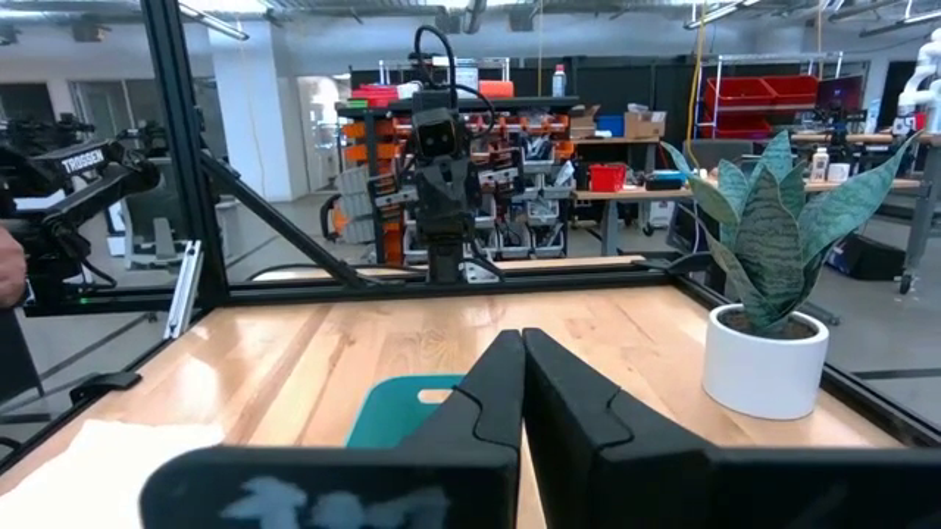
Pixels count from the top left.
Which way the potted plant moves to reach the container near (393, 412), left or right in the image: left.
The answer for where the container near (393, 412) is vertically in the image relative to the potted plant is down.
